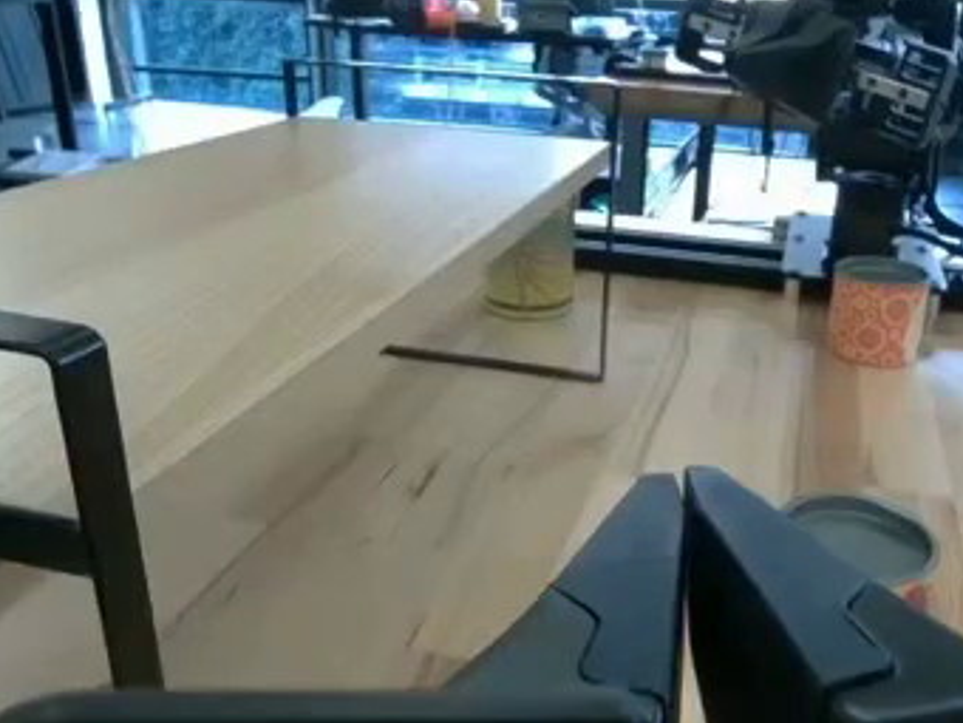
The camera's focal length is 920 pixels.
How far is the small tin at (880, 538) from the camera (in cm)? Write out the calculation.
Real size ≈ 5.7 cm
Opposite edges: (818, 497), (934, 574)
Size in the image = √((934 - 818)² + (574 - 497)²) = 139 px
Distance = focal length · real size / size in the image = 920 · 5.7 / 139 = 37.7 cm
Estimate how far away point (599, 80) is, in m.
1.962
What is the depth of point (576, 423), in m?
0.516
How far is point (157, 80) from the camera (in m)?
4.044
